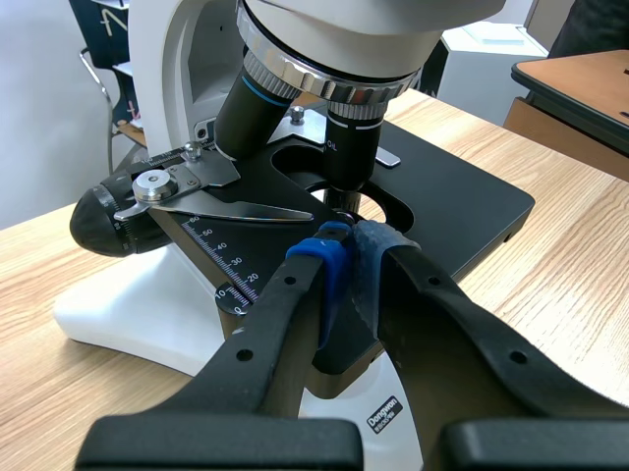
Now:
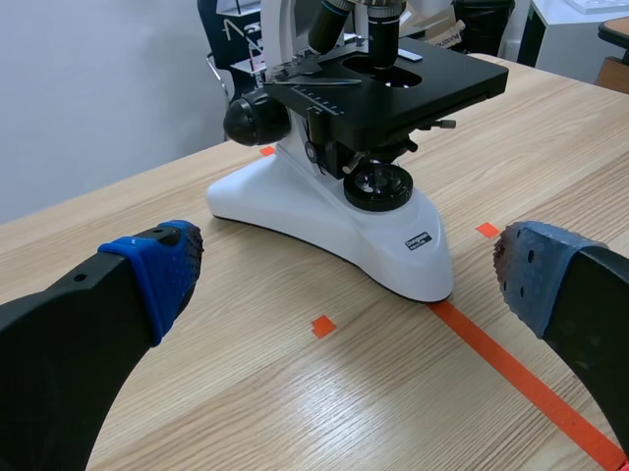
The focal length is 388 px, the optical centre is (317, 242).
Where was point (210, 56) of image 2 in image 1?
[85, 52]
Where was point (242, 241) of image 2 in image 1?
[114, 383]
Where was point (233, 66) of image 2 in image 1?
[116, 67]
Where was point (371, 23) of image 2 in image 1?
[333, 122]
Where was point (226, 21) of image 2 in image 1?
[105, 11]
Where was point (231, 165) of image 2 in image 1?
hidden
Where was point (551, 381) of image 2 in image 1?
out of view
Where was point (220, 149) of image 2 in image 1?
hidden
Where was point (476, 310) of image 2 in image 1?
out of view
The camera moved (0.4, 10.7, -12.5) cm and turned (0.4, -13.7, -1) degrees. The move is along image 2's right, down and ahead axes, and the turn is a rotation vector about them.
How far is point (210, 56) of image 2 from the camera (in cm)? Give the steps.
Match in image 1: (85, 52)
Lens distortion: small
Corrected for the turn = (85, 52) rotated by (-0.4, 13.7, 1) degrees = (200, 71)
Shift in y = 71 - 56 = 15 px
Pixels from centre = 71 - 242 = -171 px
Depth = (focal length · move down - pixels from centre · move ahead) / shift = (388 · 10.7 - (-171) · (-12.5)) / 15 = (4151.6 - 2137.5) / 15 = 2014.1 / 15 = 134.3 cm
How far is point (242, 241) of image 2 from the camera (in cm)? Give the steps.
Match in image 1: (114, 383)
Lens distortion: small
Corrected for the turn = (114, 383) rotated by (-0.4, 13.7, 1) degrees = (218, 371)
Shift in y = 371 - 241 = 130 px
Pixels from centre = 371 - 242 = 129 px
Depth = (focal length · move down - pixels from centre · move ahead) / shift = (388 · 10.7 - 129 · (-12.5)) / 130 = (4151.6 - (-1612.5)) / 130 = 5764.1 / 130 = 44.3 cm
